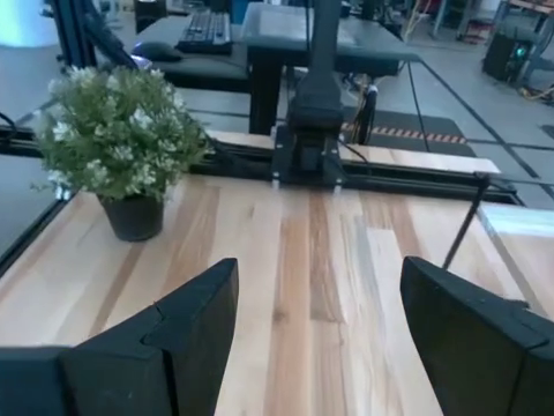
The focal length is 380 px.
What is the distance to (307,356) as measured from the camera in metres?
0.400

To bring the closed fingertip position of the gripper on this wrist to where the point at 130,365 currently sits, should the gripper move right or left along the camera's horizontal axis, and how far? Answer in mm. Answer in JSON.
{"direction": "left", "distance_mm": 33}

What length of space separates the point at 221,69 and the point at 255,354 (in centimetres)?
86.0

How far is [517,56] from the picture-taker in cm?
437.4

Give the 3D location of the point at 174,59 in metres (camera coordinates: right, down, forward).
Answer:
(-0.284, -0.414, 1.057)

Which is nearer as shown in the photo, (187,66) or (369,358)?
(369,358)

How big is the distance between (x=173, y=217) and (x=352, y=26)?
3.555 feet

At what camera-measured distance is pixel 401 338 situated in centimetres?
42.7

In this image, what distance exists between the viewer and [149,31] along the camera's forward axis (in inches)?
47.35

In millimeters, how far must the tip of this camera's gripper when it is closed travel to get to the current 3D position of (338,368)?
324

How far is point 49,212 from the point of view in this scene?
22.63 inches

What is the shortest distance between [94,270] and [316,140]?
0.400 meters

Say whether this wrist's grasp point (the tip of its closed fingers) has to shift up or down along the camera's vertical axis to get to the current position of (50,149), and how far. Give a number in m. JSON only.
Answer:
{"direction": "up", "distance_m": 0.084}

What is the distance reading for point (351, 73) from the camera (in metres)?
1.083

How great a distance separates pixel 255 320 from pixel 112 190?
0.218 metres

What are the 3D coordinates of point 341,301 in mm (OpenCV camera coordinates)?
(81, 117, 468)

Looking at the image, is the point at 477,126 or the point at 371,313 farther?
the point at 477,126

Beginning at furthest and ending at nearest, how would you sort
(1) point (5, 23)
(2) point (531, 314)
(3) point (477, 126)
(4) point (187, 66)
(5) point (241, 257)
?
(1) point (5, 23) → (3) point (477, 126) → (4) point (187, 66) → (5) point (241, 257) → (2) point (531, 314)

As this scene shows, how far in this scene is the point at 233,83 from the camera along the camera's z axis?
1063mm

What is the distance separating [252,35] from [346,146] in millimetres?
443

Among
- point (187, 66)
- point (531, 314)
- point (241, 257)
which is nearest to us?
point (531, 314)

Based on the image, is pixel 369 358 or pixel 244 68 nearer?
pixel 369 358

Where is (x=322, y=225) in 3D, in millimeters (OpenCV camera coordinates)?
(73, 29, 595)

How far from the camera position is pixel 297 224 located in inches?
23.36

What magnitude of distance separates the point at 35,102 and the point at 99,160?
3164 mm

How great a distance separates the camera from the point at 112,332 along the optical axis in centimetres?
6.4

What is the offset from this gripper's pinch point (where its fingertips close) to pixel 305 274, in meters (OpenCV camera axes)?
(0.024, 0.070, 0.395)
